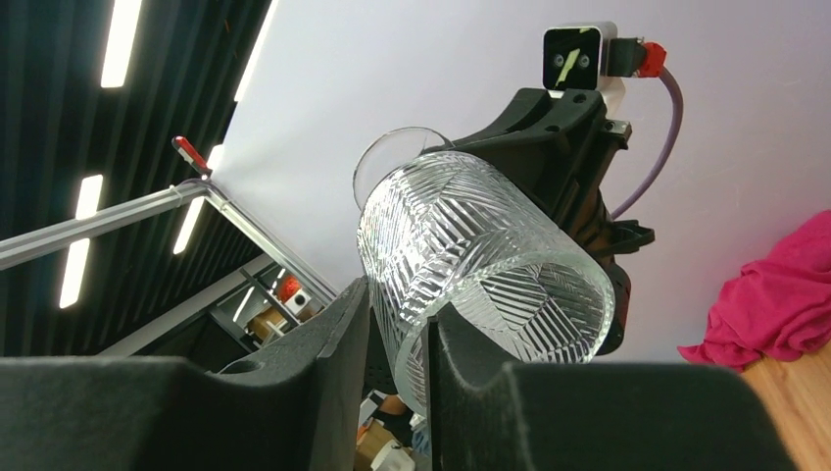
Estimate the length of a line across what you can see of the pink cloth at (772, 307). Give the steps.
Real size ≈ 13.5 cm
Edges: (744, 266), (804, 352)
Apparent size = √((804 - 744)² + (352 - 266)²) = 105 px
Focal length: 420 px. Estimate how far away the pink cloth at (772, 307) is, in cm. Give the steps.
Distance from the camera = focal length · real size / apparent size = 420 · 13.5 / 105 = 54.0 cm
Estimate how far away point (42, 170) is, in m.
1.938
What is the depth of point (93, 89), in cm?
189.2
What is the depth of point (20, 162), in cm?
183.5
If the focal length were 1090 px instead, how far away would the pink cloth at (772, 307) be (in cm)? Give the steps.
Distance from the camera = focal length · real size / apparent size = 1090 · 13.5 / 105 = 140.1 cm
